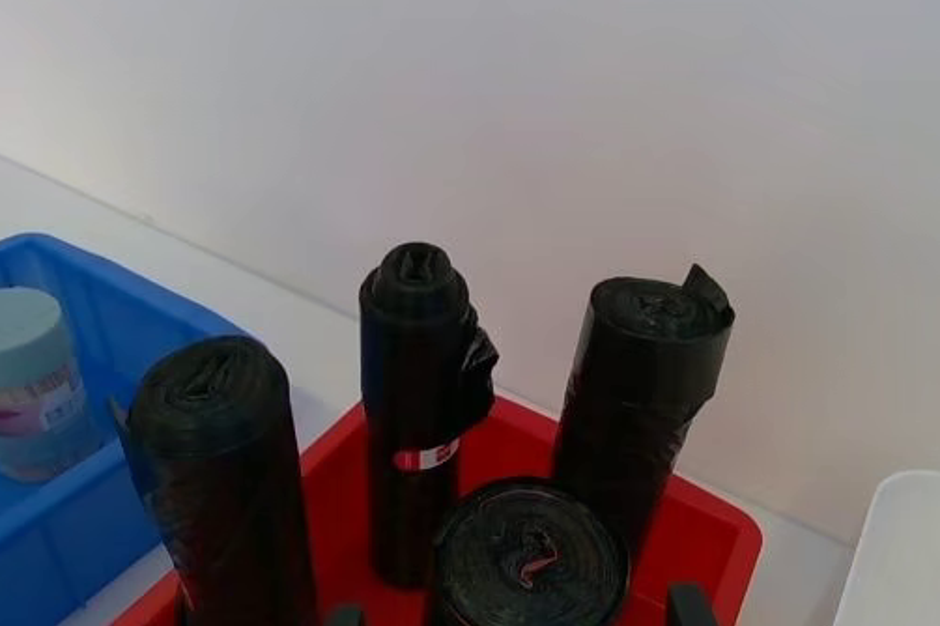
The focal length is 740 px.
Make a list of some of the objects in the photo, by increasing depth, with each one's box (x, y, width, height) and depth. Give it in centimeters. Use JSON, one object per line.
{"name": "black garbage bag roll", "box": [553, 265, 181, 297], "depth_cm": 23.1}
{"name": "black garbage bag roll", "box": [359, 243, 138, 344], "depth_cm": 24.7}

